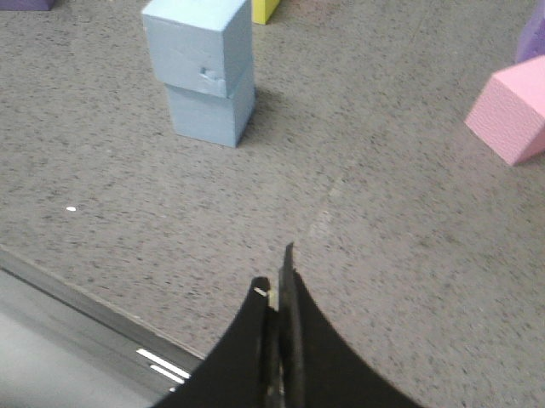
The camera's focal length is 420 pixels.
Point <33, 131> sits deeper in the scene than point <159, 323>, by 0.099 m.
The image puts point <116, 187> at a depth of 0.349 m.
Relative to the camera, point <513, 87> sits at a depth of 0.347 m.
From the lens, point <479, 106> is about 0.379 m away.
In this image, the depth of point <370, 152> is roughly 0.379 m.
